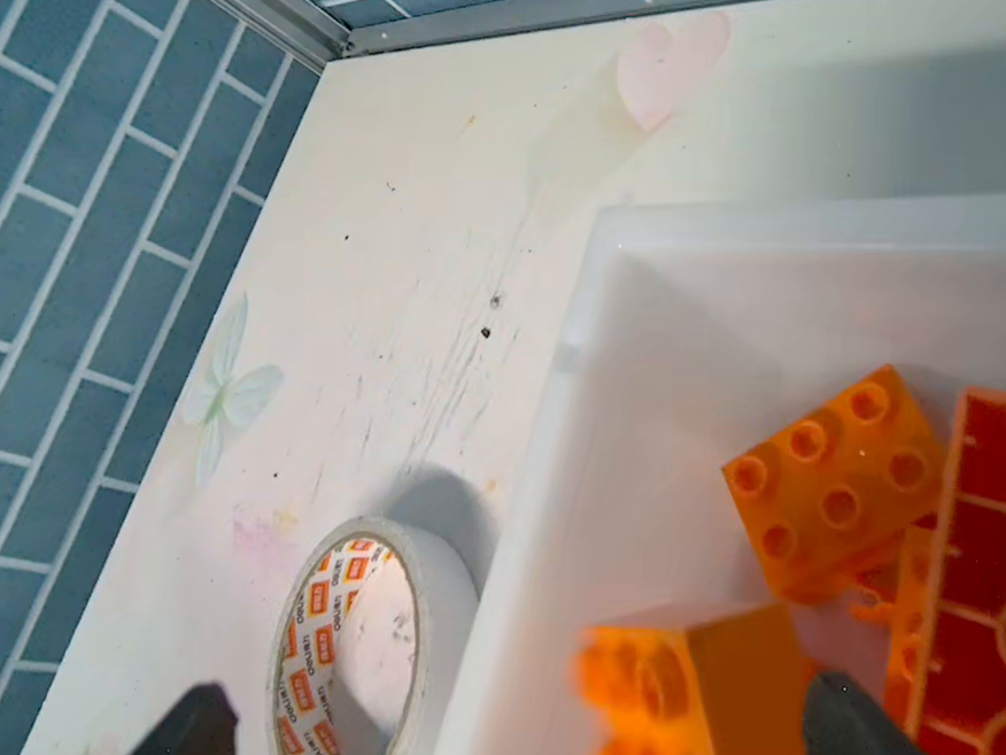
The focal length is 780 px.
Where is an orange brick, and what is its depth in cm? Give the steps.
Position in the image: (828, 490)
Endpoints: (755, 548), (934, 436)
Apparent size = √((934 - 755)² + (548 - 436)²) = 211 px
Physical size ≈ 4.6 cm
Distance from the camera = focal length × physical size / apparent size = 780 × 4.6 / 211 = 17.0 cm
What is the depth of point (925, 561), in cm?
15.5
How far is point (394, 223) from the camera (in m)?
0.405
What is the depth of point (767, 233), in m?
0.147
